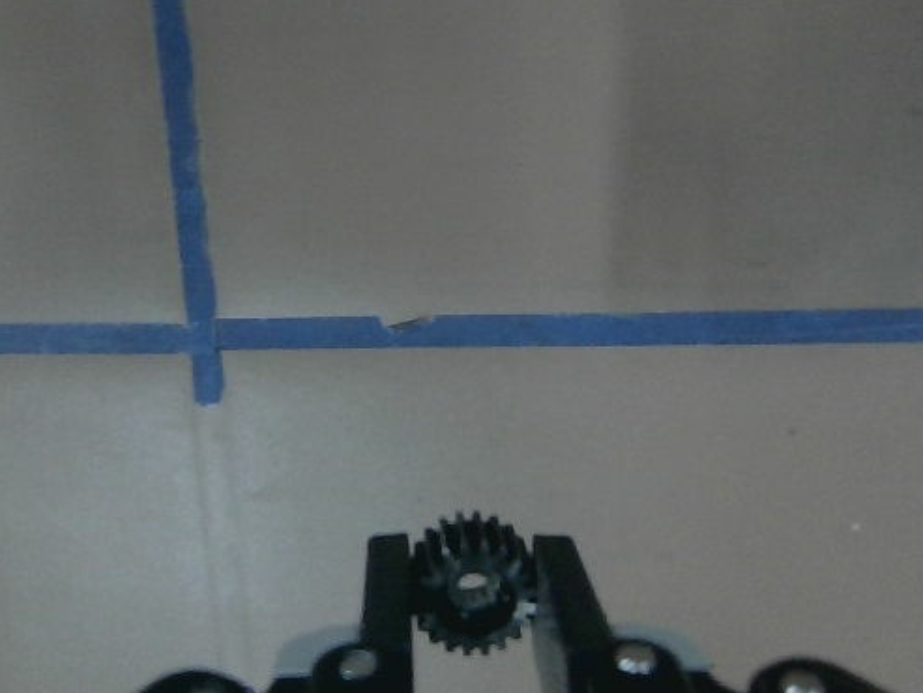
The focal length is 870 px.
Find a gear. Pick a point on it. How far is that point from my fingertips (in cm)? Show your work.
Where the fingertips would meet: pixel (470, 590), depth ≈ 16.0 cm
Gear: pixel (474, 572), depth ≈ 14.4 cm
Ahead = object depth - fingertip depth = 14.4 - 16.0 = -1.6 cm
Right of the fingertips ≈ -0.1 cm
Down from the fingertips ≈ -0.9 cm
Total distance = √(ahead² + right² + down²) = √((-1.6)² + (-0.1)² + (-0.9)²) = 1.8 cm
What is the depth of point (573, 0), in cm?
23.3
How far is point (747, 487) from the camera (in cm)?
25.7
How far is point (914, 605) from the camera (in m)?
0.259
